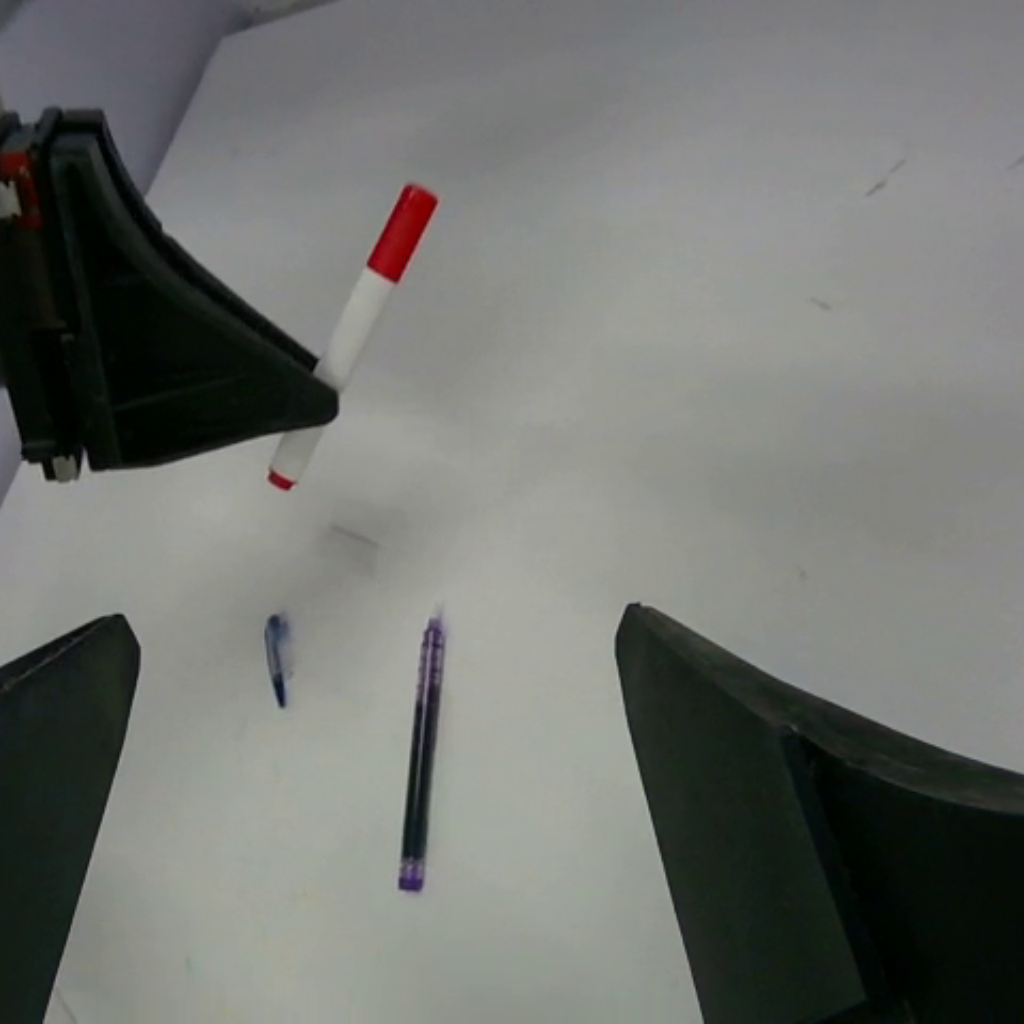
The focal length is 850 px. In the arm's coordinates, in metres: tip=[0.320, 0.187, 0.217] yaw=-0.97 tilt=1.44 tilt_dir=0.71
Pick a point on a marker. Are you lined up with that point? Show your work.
Marker: pixel (417, 203)
Going straight down, the gripper lands at: (748, 802)
Error right in the image: about -0.020 m
Error up in the image: about 0.166 m
Image right, in the arm's axes = (cos(yaw), sin(yaw)) = (cos(-0.97), sin(-0.97)) = (0.565, -0.825)
Image up, in the arm's axes = (-sin(yaw), cos(yaw)) = (0.825, 0.565)
Move = error right * image right + error up * image up = -0.020 * (0.565, -0.825) + 0.166 * (0.825, 0.565) = (0.126, 0.110) m
New position = tip + move = (0.320, 0.187) + (0.126, 0.110) = (0.446, 0.297) m
Distance to move = sqrt(0.126^2 + 0.110^2) = 0.167 m
Lined up (within 0.02 m)? 0.167 >= 0.02, so no
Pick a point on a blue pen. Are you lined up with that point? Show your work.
Blue pen: pixel (276, 634)
Going straight down, the gripper lands at: (748, 802)
Error right in the image: about -0.225 m
Error up in the image: about 0.117 m
Image right, in the arm's axes = (cos(yaw), sin(yaw)) = (cos(-0.97), sin(-0.97)) = (0.565, -0.825)
Image up, in the arm's axes = (-sin(yaw), cos(yaw)) = (0.825, 0.565)
Move = error right * image right + error up * image up = -0.225 * (0.565, -0.825) + 0.117 * (0.825, 0.565) = (-0.031, 0.252) m
New position = tip + move = (0.320, 0.187) + (-0.031, 0.252) = (0.289, 0.439) m
Distance to move = sqrt((-0.031)^2 + 0.252^2) = 0.254 m
Lined up (within 0.02 m)? 0.254 >= 0.02, so no
